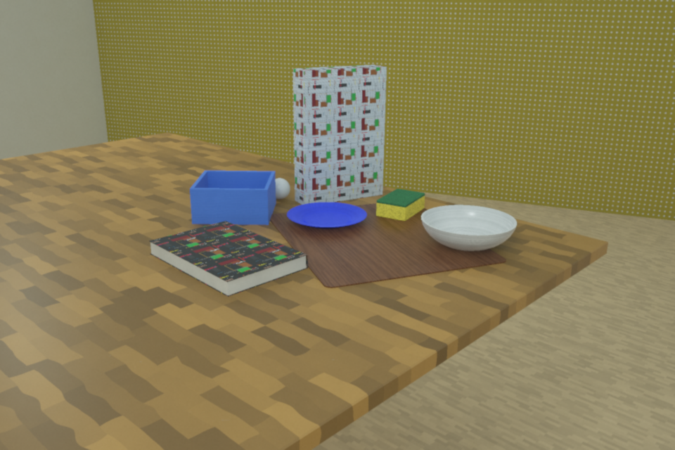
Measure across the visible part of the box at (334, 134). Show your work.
Real size ≈ 21.8 cm
Edges: (294, 135), (384, 133)
Size in pixels = √((384 − 294)² + (135 − 133)²) = 90 px
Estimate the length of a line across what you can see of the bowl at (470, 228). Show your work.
Real size ≈ 18.1 cm
Edges: (425, 228), (515, 228)
Size in pixels = 515 − 425 = 90 px
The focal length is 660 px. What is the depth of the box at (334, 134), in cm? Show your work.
Depth = focal length × real size ÷ size in pixels = 660 × 21.8 ÷ 90 = 159.9 cm
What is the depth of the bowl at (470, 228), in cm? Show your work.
Depth = focal length × real size ÷ size in pixels = 660 × 18.1 ÷ 90 = 132.7 cm
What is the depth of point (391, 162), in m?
4.562
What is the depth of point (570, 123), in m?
4.052
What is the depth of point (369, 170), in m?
1.560
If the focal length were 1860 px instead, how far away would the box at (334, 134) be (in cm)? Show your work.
Depth = focal length × real size ÷ size in pixels = 1860 × 21.8 ÷ 90 = 450.5 cm
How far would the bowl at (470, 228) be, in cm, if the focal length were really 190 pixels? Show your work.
Depth = focal length × real size ÷ size in pixels = 190 × 18.1 ÷ 90 = 38.2 cm
